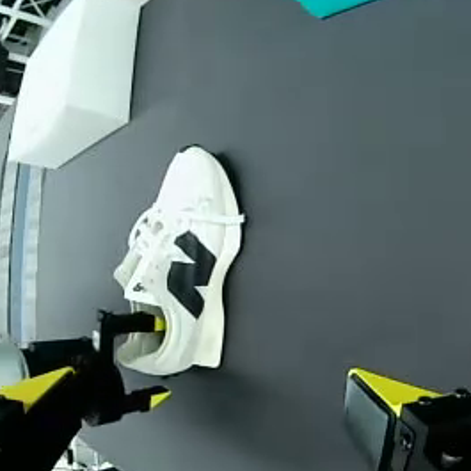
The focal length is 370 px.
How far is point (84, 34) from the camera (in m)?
0.607
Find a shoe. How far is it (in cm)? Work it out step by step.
Pixel: (183, 242)
Edges: (157, 373), (196, 149)
Apparent size = √((196 - 157)² + (373 - 149)²) = 227 px
Real size ≈ 27.8 cm
Depth = focal length · real size / apparent size = 370 · 27.8 / 227 = 45.3 cm
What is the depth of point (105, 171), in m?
0.726
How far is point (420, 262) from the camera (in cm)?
30.4
